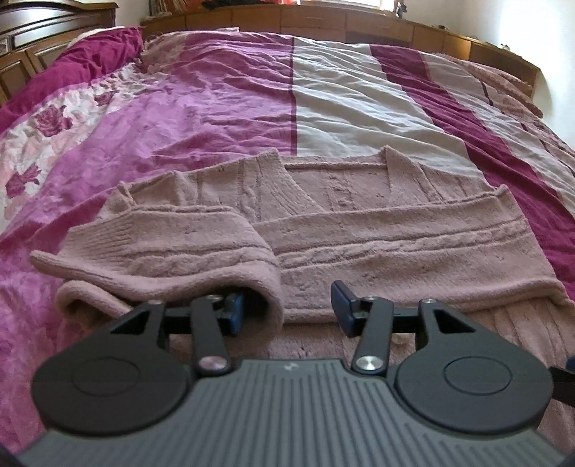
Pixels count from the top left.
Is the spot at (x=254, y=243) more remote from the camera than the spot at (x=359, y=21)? no
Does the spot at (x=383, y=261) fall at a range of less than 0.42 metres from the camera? yes
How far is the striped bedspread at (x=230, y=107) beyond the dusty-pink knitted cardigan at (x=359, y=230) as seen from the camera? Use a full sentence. Along the optical axis, the striped bedspread at (x=230, y=107) is offset behind the dusty-pink knitted cardigan at (x=359, y=230) by 0.243 metres.
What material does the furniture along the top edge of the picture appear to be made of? It appears to be made of wood.
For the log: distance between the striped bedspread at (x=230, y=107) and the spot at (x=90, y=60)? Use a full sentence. The direct distance between the striped bedspread at (x=230, y=107) and the spot at (x=90, y=60) works out to 0.696 metres.
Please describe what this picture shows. A dusty-pink knitted garment lies with its sleeves folded on a bed with a magenta, pink and white cover, while the black jaws of a gripper extend into view from the bottom.
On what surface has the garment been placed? It has been placed on a bed with a patterned cover.
